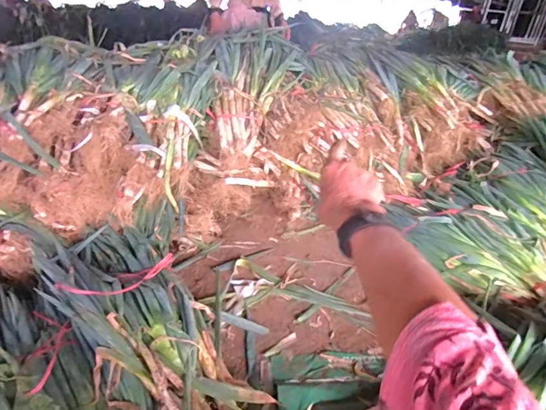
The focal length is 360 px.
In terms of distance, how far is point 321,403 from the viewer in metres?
0.949

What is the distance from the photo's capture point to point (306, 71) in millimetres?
1854

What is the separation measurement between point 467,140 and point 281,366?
5.179ft

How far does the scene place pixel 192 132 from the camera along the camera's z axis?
4.631 ft

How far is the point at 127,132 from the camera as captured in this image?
4.549ft

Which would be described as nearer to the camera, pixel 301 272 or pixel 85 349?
pixel 85 349

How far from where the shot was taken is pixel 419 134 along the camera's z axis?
1.880 m

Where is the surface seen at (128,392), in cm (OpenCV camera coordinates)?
(-31.9, 41.4, 80.2)

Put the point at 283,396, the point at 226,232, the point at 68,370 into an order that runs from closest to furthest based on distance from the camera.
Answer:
the point at 68,370
the point at 283,396
the point at 226,232

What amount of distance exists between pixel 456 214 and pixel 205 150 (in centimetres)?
109.4

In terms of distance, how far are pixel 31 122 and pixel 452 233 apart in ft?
5.306

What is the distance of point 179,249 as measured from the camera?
4.809 feet

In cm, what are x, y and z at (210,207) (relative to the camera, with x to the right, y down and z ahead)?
(-24.0, 1.1, 139.3)

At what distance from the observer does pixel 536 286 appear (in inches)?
49.51

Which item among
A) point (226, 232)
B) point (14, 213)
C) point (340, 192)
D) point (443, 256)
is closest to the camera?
point (340, 192)

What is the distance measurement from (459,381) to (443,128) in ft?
5.912

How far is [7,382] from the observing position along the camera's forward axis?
757 millimetres

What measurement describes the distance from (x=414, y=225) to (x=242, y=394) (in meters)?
1.011

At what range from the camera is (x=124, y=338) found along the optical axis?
88.6 centimetres

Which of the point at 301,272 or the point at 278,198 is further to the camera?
the point at 278,198

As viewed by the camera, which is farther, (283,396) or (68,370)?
(283,396)

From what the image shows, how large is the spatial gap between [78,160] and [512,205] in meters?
1.671

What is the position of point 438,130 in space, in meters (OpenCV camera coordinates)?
(0.822, -0.369, 1.804)
